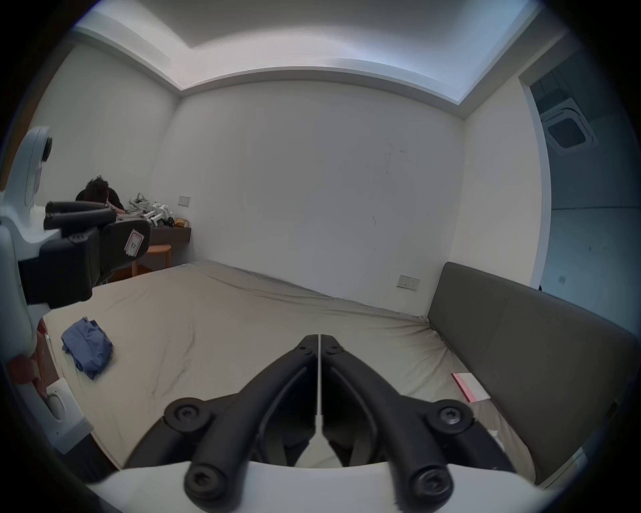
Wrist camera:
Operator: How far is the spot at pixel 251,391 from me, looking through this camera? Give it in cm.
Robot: Around 5.6 cm.
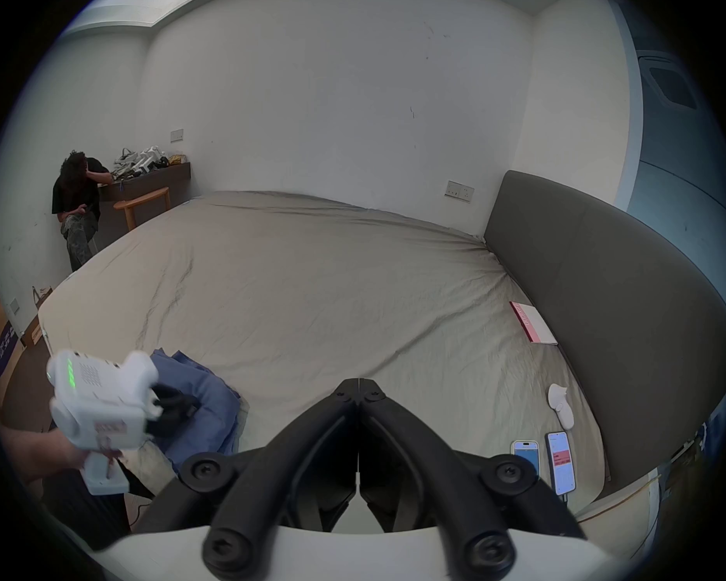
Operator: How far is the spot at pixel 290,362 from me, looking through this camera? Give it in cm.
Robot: Around 40.4 cm.
